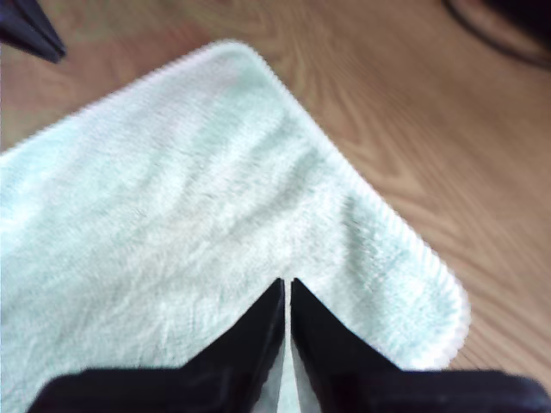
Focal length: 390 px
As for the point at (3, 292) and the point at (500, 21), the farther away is the point at (500, 21).
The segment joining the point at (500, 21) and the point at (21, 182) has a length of 382 millimetres.
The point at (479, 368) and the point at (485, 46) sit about 234 millimetres from each other.
